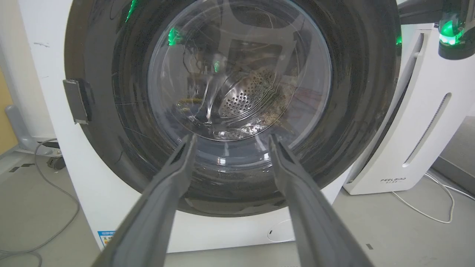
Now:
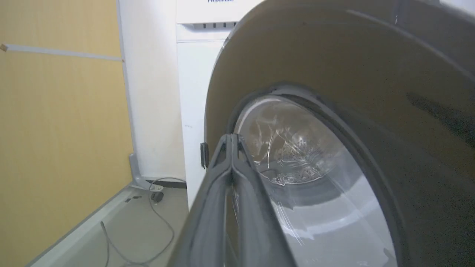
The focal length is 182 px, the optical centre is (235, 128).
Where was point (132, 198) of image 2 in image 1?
[21, 166]
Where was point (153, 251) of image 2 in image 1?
[45, 234]
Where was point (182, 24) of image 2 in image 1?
out of view
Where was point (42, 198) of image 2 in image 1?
out of view
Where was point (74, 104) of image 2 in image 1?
out of view
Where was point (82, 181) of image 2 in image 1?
out of view
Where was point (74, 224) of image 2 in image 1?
out of view
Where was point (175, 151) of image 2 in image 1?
hidden
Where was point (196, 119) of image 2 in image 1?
[55, 33]
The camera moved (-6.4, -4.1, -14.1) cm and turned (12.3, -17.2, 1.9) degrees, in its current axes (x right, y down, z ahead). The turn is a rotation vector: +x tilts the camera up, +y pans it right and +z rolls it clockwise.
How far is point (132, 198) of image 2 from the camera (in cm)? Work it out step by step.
Same point in image 1: (21, 166)
Lens distortion: too large to triangulate
Depth by eye ≈ 105.1 cm
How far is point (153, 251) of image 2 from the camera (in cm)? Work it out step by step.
Same point in image 1: (45, 234)
Lens distortion: too large to triangulate
Depth by eye ≈ 71.4 cm
